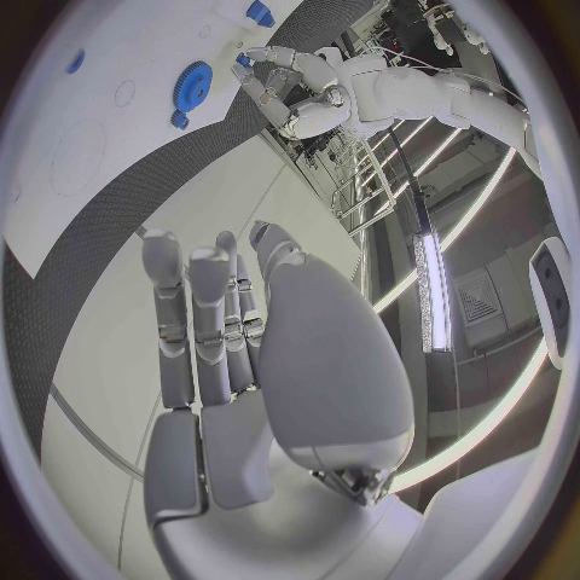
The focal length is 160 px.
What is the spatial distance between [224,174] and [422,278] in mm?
1099

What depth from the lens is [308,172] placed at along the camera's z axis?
6.097 feet

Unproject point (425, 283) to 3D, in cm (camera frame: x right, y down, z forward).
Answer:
(52.1, -1.8, 46.5)

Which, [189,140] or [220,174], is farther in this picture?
[220,174]

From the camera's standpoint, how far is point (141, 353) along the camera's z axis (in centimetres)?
80.6

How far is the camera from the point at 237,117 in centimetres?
31.3

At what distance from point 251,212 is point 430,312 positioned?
1002 millimetres

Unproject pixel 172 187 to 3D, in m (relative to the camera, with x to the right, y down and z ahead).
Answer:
(-0.239, -0.173, 0.271)

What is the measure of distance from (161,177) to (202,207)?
73.9cm

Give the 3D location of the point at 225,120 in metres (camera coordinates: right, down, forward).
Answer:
(-0.133, -0.305, 0.275)

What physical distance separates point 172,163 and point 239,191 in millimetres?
763

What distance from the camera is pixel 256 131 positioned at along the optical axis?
52.9 centimetres

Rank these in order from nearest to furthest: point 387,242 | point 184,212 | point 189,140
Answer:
point 189,140
point 184,212
point 387,242

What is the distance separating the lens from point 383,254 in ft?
6.730

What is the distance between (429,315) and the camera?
0.437 m

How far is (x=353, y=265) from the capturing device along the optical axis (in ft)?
4.139

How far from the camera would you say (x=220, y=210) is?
899mm

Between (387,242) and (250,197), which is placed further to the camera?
(387,242)

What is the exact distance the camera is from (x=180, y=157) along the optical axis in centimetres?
23.2

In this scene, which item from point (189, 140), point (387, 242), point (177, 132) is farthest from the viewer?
point (387, 242)

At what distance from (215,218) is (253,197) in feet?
0.832

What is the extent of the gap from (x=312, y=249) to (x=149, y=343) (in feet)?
4.013
